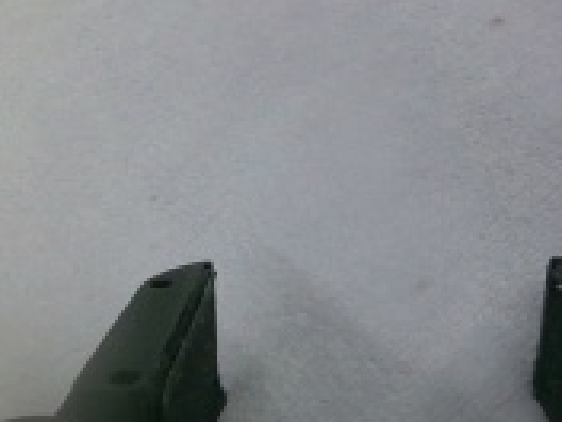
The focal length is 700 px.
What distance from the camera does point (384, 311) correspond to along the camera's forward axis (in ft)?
0.449

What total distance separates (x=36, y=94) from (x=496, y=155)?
12.4 cm

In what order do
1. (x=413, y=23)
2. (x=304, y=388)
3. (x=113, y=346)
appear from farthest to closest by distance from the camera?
(x=413, y=23), (x=304, y=388), (x=113, y=346)

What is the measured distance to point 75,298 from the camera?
16.1 centimetres

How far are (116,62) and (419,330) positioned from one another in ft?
0.372

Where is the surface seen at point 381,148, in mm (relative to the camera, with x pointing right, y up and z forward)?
(22, 13, 154)

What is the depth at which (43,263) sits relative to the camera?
0.168 meters

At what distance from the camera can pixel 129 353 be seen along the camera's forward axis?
7.7 centimetres

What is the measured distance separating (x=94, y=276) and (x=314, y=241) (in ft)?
0.179

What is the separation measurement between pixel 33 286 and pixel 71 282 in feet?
0.033

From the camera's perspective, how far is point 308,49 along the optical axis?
176 mm

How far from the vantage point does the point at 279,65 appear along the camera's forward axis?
6.92 inches

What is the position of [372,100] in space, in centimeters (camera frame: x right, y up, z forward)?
(2.2, 2.5, 16.4)

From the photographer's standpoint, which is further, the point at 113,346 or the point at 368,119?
the point at 368,119

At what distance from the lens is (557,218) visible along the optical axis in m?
0.137

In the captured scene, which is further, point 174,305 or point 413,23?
point 413,23

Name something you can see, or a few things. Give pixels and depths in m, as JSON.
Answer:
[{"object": "cloth", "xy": [330, 84], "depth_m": 0.169}]

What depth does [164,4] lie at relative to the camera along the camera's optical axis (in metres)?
0.198
